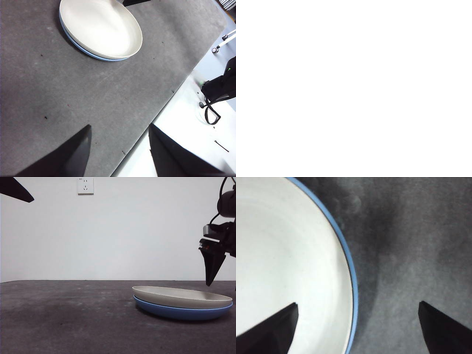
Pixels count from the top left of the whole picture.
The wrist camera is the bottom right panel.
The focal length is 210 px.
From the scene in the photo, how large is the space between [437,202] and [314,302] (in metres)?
0.121

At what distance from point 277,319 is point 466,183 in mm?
148

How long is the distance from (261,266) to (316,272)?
0.048 meters

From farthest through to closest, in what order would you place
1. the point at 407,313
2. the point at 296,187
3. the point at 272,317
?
the point at 407,313 > the point at 296,187 > the point at 272,317

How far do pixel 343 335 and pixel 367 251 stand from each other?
64 millimetres

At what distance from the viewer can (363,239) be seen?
16.4cm

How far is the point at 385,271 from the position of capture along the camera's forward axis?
0.535 ft

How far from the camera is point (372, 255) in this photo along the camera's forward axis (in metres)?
0.164

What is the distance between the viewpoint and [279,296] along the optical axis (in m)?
0.176

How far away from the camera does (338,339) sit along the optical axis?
0.158 meters

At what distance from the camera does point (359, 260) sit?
166 mm

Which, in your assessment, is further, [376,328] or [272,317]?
[376,328]

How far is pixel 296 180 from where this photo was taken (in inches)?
5.56

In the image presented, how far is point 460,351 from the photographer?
0.081m

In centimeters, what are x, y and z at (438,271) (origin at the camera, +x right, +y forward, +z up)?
(6.2, 15.5, -0.5)

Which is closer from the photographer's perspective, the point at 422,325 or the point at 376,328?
the point at 422,325

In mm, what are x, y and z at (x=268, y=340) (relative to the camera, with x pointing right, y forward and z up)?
(-36, 91, -32)
